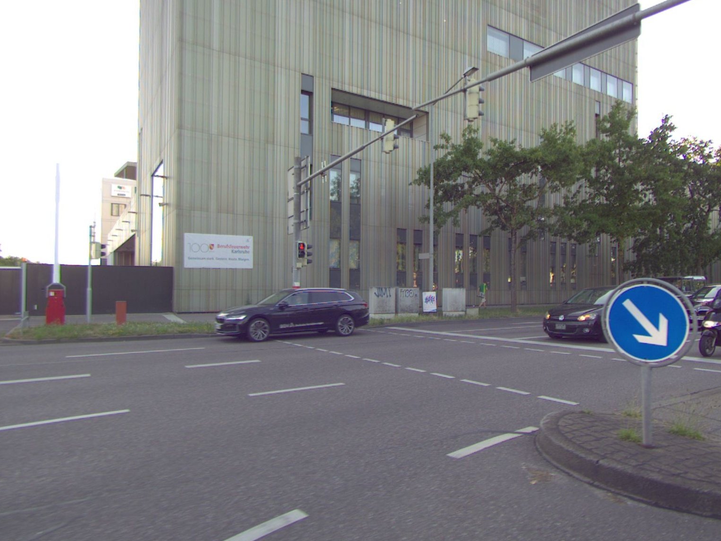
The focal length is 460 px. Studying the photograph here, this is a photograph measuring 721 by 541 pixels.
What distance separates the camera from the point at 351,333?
564 inches

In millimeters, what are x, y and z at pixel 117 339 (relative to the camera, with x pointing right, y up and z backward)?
(-6812, -1858, -12888)

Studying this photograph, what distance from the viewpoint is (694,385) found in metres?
6.44

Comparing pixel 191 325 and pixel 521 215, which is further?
pixel 521 215

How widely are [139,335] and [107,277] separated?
8777mm

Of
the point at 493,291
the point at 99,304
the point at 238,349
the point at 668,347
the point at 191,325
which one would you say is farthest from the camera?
the point at 493,291

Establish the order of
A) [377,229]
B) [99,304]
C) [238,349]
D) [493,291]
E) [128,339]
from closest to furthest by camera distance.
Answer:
[238,349] → [128,339] → [99,304] → [377,229] → [493,291]

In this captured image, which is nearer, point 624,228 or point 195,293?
point 195,293

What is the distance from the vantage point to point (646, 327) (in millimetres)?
3765

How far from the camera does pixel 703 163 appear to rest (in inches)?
1317

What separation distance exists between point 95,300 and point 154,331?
28.2 feet

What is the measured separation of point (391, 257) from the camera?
94.1 feet

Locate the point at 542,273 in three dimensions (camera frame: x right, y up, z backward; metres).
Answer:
(14.18, -0.18, -36.44)

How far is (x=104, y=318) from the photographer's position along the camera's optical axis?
1794cm

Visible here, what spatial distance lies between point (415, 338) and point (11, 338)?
11132 mm

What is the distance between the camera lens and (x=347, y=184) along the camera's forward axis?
27.0 metres

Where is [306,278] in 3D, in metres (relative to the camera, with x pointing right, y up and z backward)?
(-3.02, -0.43, -25.57)

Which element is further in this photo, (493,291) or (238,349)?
(493,291)

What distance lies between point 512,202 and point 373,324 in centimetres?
1288

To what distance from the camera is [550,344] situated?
36.3ft

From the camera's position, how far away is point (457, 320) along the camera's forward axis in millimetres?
19226

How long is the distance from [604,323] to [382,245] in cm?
2447

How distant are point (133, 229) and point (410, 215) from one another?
22.6 metres
